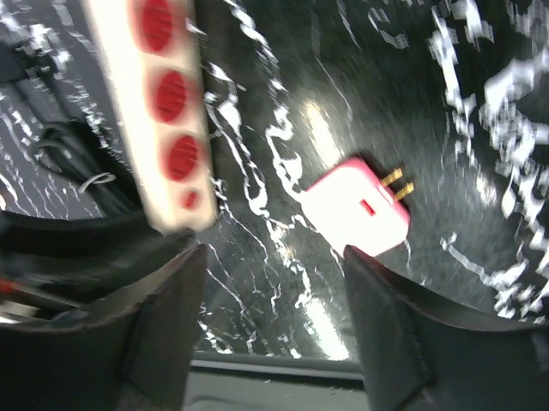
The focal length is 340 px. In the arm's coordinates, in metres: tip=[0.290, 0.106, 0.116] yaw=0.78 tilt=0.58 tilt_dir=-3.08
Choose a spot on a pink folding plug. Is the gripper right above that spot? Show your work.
Pink folding plug: pixel (352, 205)
Going straight down, the gripper lands at: (336, 179)
Error right in the image ≈ 0.011 m
Error up in the image ≈ -0.018 m
Image right, in the arm's axes = (cos(yaw), sin(yaw)) = (cos(0.78), sin(0.78)) = (0.711, 0.703)
Image up, in the arm's axes = (-sin(yaw), cos(yaw)) = (-0.703, 0.711)
Move = error right × image right + error up × image up = 0.011 × (0.711, 0.703) + (-0.018) × (-0.703, 0.711) = (0.020, -0.005) m
Target = tip + move = (0.290, 0.106) + (0.020, -0.005) = (0.310, 0.101) m
Distance to move = √(0.020² + (-0.005)²) = 0.021 m
Lined up (within 0.02 m)? 0.021 ≥ 0.02, so no
